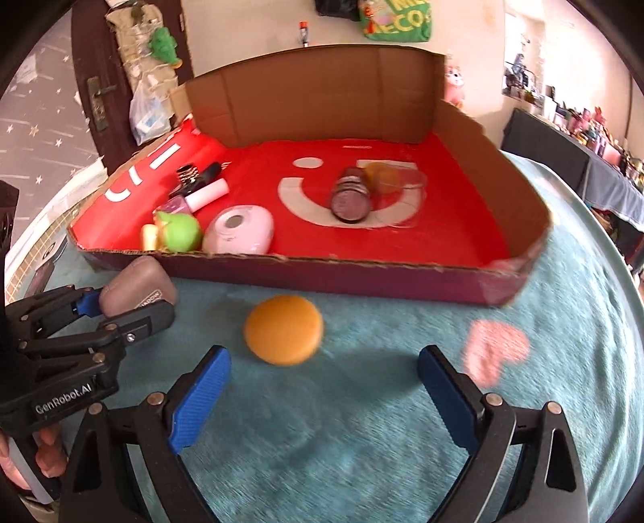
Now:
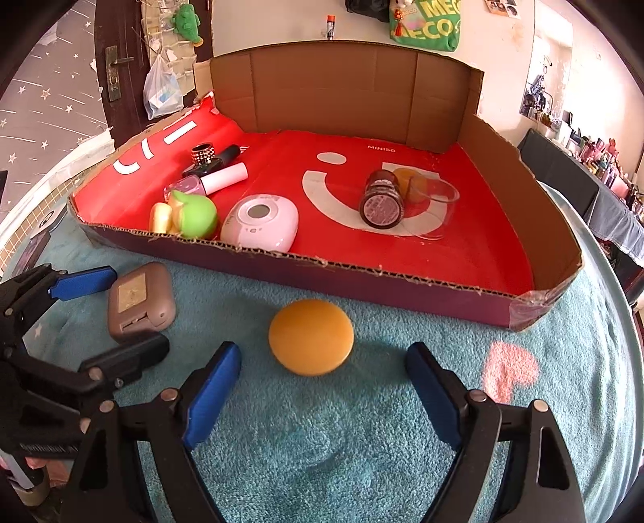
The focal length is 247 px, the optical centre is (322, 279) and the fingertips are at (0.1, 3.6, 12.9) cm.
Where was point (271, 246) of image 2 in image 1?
[246, 252]
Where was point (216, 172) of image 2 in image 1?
[199, 190]
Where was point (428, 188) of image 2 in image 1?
[401, 179]
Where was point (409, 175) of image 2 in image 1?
[376, 168]
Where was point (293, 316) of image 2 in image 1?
[265, 312]
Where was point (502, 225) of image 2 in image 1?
[475, 203]
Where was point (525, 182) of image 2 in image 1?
[491, 157]
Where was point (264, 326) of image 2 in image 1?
[245, 326]
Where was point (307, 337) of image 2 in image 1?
[279, 329]
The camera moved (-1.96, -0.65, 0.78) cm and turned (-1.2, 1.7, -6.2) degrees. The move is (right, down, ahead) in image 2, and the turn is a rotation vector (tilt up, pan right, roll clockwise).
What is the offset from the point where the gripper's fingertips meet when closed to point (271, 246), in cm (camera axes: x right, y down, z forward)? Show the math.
Same point in image 1: (246, 252)
Lens distortion: small
Corrected for the turn = (246, 252) rotated by (1.2, -1.7, 6.2) degrees = (241, 238)
Shift in x = 241 - 271 = -30 px
Pixels from centre = 241 - 322 = -81 px
Depth = (focal length × move right - pixels from centre × move ahead) / shift = (247 × (-1.96) - (-81) × 0.78) / (-30) = (-484.12 - (-63.18)) / (-30) = -420.94 / (-30) = 14.0 cm
Right of the camera = (x - centre x) × depth / focal length = (271 - 322) × 14.0 / 247 = -2.9 cm
Down from the camera = (y - centre y) × depth / focal length = (246 - 279) × 14.0 / 247 = -1.9 cm
From the fingertips = (right, down, depth) - fingertips = (-2.9, -1.9, 14.0) - (0.1, 3.6, 12.9) = (-3.0, -5.5, 1.1) cm
If I closed now, would that point be between the fingertips? no
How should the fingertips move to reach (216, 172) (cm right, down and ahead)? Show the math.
Same point in image 1: (199, 190)
Lens distortion: too large to triangulate
Estimated depth ≈ 19.1 cm
Right of the camera ≈ -9.5 cm
Down from the camera ≈ -9.6 cm
From the fingertips = (right, down, depth) - fingertips = (-9.5, -9.6, 19.1) - (0.1, 3.6, 12.9) = (-9.6, -13.2, 6.2) cm
If I closed now, would that point be between the fingertips? no
